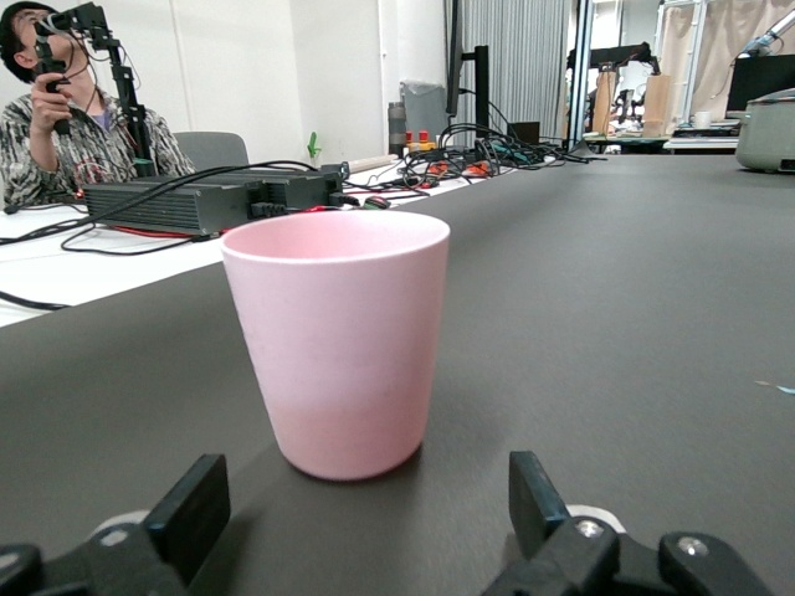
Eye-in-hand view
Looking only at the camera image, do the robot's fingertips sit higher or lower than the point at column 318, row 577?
higher

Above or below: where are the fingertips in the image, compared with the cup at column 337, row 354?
below

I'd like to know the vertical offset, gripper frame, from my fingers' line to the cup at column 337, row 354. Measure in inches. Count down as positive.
-2.0

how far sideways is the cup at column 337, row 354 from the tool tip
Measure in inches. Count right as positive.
-0.3

